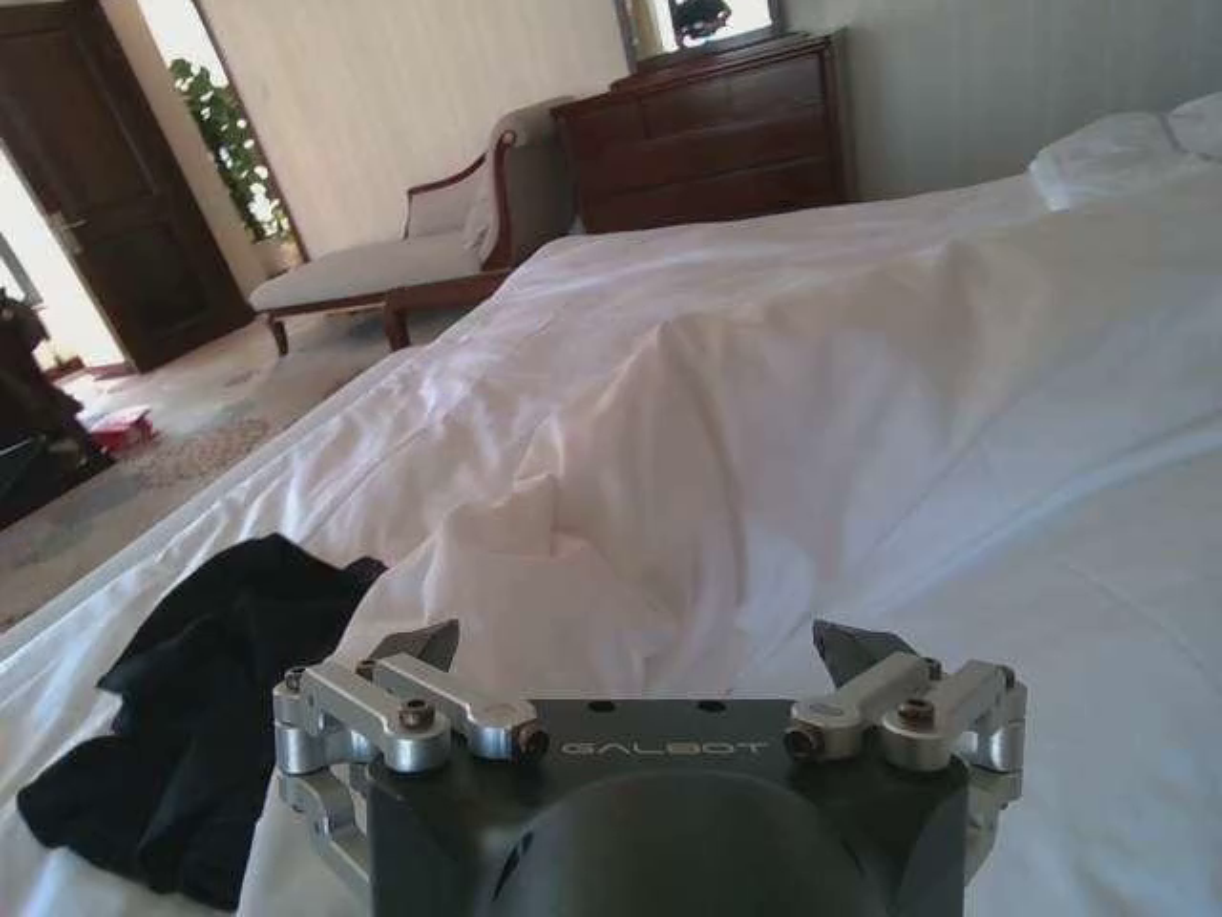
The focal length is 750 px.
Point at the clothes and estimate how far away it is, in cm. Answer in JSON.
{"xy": [201, 734], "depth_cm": 51.0}
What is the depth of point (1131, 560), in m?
0.38
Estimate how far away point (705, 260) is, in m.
1.39
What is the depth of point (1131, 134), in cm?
130.5
